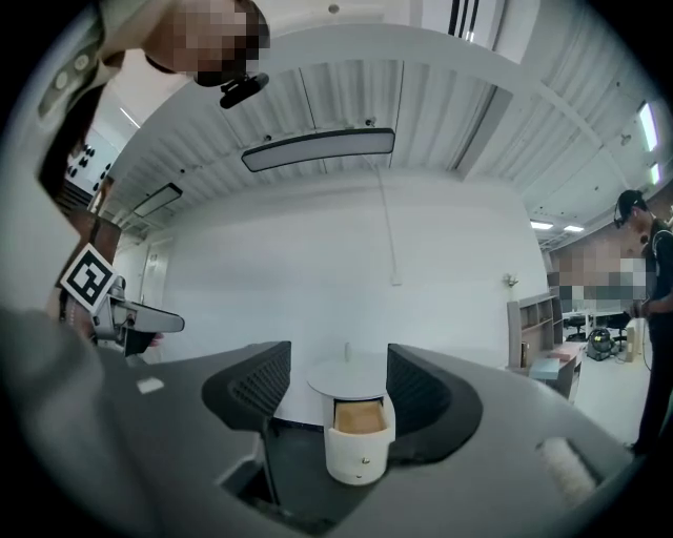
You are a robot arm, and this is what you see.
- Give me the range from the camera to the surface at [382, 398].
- 2.1 feet
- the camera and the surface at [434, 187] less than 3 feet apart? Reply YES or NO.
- NO
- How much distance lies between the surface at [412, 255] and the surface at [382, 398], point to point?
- 3.5 feet
